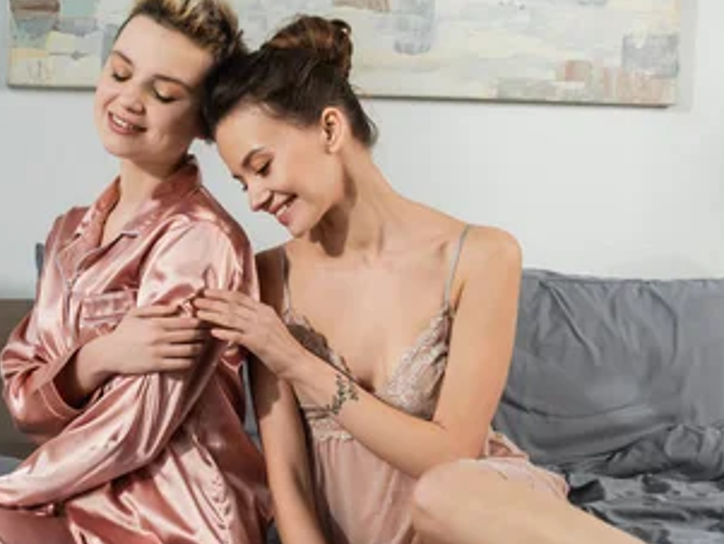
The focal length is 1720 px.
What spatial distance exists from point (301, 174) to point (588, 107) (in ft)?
4.74

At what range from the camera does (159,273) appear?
2.10 metres

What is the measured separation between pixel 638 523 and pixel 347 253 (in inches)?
24.3

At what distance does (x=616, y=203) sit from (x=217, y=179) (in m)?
0.83

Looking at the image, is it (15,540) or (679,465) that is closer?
(15,540)

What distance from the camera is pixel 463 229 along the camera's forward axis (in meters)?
2.21

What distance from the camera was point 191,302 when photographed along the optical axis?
204 cm

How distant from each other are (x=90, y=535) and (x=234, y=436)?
217 mm

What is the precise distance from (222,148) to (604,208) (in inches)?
58.2

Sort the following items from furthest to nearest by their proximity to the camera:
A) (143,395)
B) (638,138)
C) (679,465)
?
(638,138), (679,465), (143,395)

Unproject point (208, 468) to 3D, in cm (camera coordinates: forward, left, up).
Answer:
(212, 19, -24)

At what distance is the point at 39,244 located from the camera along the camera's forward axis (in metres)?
3.07

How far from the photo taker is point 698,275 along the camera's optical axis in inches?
138

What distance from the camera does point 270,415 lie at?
2134 mm

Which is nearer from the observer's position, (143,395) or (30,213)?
(143,395)

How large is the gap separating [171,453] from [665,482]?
3.23 feet

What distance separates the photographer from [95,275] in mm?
2184

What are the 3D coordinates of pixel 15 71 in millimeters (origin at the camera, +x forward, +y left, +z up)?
(3073, 625, 363)

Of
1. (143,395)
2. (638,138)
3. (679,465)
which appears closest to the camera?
(143,395)

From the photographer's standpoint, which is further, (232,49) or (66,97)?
(66,97)

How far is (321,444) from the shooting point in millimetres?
2148

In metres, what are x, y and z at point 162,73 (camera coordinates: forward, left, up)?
(2.17, 0.25, 0.25)

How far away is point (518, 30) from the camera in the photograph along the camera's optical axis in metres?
3.36
